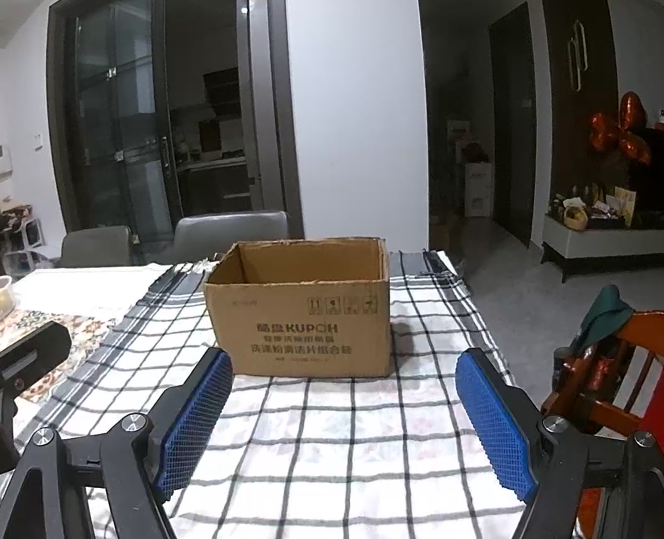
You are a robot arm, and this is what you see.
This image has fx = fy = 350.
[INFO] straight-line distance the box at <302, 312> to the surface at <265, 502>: 22 centimeters
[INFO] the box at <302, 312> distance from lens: 42 centimeters
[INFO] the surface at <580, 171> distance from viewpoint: 204 centimeters
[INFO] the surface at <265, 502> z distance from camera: 29 centimeters
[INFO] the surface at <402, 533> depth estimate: 25 centimeters
